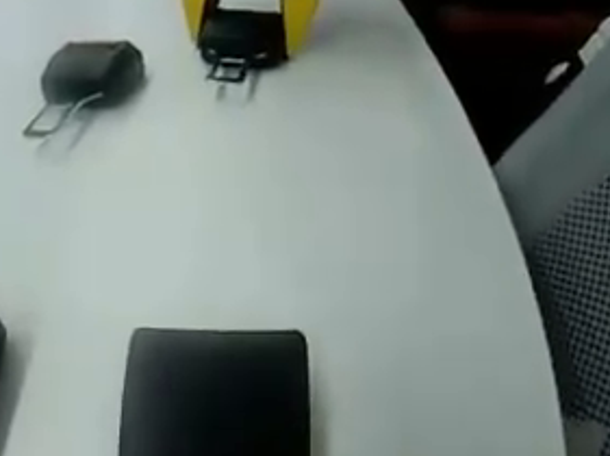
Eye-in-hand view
Q1. The spot at column 153, row 176 from the spot at column 179, row 426, distance, in cm? Return JSON.
A1. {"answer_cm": 13}

Q2. Now find how far the spot at column 550, row 287 is from the spot at column 535, row 431. Measure in cm. Return JSON.
A2. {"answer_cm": 9}

Q3. Which one is more in the foreground, the spot at column 172, row 209 or the spot at column 179, row 426? Return JSON.
A3. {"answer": "spot at column 179, row 426"}

Q4. The spot at column 535, row 431 — depth, in cm? Return JSON.
A4. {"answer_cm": 14}

Q5. Identify whichever of the spot at column 550, row 287 and the spot at column 324, row 346 lies farther from the camera. Return JSON.
A5. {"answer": "spot at column 550, row 287"}

